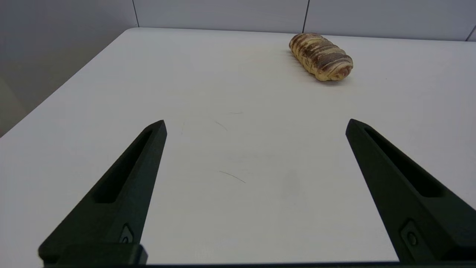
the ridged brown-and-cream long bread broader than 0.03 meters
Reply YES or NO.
YES
